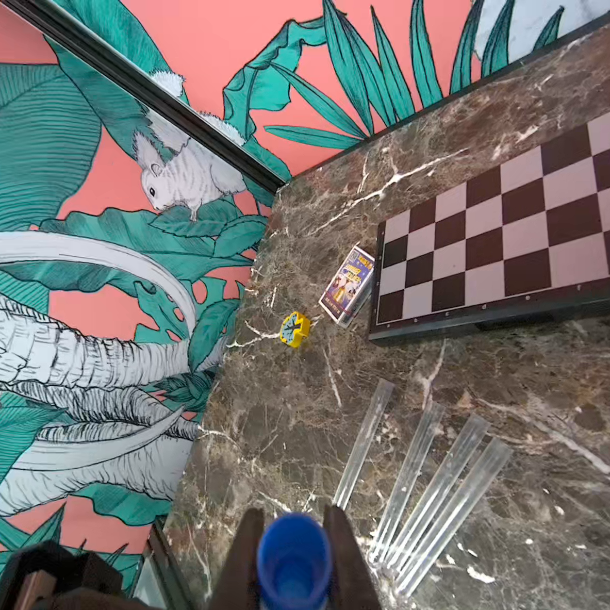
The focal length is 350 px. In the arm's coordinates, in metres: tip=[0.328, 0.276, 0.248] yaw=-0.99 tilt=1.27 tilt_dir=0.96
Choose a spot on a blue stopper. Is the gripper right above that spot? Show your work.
Blue stopper: pixel (293, 550)
Where the gripper would land: (580, 559)
Error right in the image ≈ 0.013 m, ignoring height (the point only appears left of the landing spot because of the viewpoint)
Error up in the image ≈ -0.008 m, ignoring height (the point only appears above the landing spot because of the viewpoint)
Image right, in the arm's axes = (cos(yaw), sin(yaw)) = (cos(-0.99), sin(-0.99)) = (0.549, -0.836)
Image up, in the arm's axes = (-sin(yaw), cos(yaw)) = (0.836, 0.549)
Move = error right × image right + error up × image up = 0.013 × (0.549, -0.836) + (-0.008) × (0.836, 0.549) = (0.000, -0.015) m
Target = tip + move = (0.328, 0.276) + (0.000, -0.015) = (0.328, 0.261) m
Length of the move = √(0.000² + (-0.015)²) = 0.015 m
Lined up (within 0.02 m)? 0.015 < 0.02, so yes
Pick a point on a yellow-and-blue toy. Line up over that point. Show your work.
Yellow-and-blue toy: pixel (296, 325)
Where the gripper would land: (580, 559)
Error right in the image ≈ -0.242 m
Error up in the image ≈ 0.284 m
Image right, in the arm's axes = (cos(yaw), sin(yaw)) = (cos(-0.99), sin(-0.99)) = (0.549, -0.836)
Image up, in the arm's axes = (-sin(yaw), cos(yaw)) = (0.836, 0.549)
Move = error right × image right + error up × image up = -0.242 × (0.549, -0.836) + 0.284 × (0.836, 0.549) = (0.105, 0.358) m
Target = tip + move = (0.328, 0.276) + (0.105, 0.358) = (0.433, 0.634) m
Length of the move = √(0.105² + 0.358²) = 0.373 m
Lined up before the move (within 0.02 m)? 0.373 ≥ 0.02, so no
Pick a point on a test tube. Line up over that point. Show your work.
Test tube: pixel (485, 469)
Where the gripper would land: (580, 559)
Error right in the image ≈ -0.038 m
Error up in the image ≈ 0.056 m
Image right, in the arm's axes = (cos(yaw), sin(yaw)) = (cos(-0.99), sin(-0.99)) = (0.549, -0.836)
Image up, in the arm's axes = (-sin(yaw), cos(yaw)) = (0.836, 0.549)
Move = error right × image right + error up × image up = -0.038 × (0.549, -0.836) + 0.056 × (0.836, 0.549) = (0.026, 0.063) m
Target = tip + move = (0.328, 0.276) + (0.026, 0.063) = (0.354, 0.339) m
Length of the move = √(0.026² + 0.063²) = 0.068 m
Lined up before the move (within 0.02 m)? 0.068 ≥ 0.02, so no
